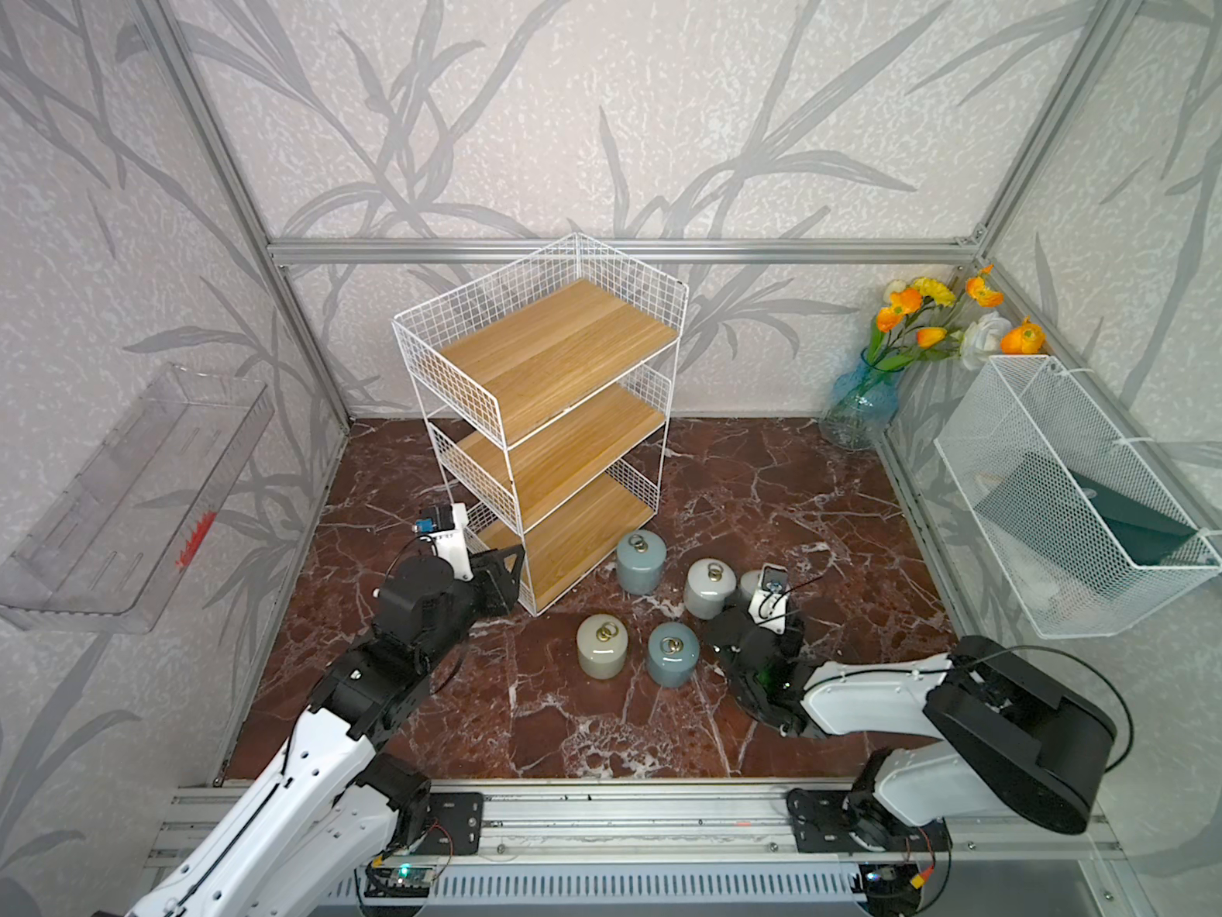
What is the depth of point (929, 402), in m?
1.145
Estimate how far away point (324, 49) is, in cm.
76.1
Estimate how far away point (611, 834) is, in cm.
74.9
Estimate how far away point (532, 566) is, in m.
0.992
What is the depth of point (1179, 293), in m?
0.663
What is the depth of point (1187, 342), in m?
0.655
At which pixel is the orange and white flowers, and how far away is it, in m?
(984, 335), 0.858 m
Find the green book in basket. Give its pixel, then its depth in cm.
(1081, 509), 64.0 cm
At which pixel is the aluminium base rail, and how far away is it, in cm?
(528, 826), 76.3 cm
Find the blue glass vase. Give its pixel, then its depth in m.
(862, 407), 1.111 m
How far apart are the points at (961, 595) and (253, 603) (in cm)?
122.8
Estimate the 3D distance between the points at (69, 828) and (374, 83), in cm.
98.1
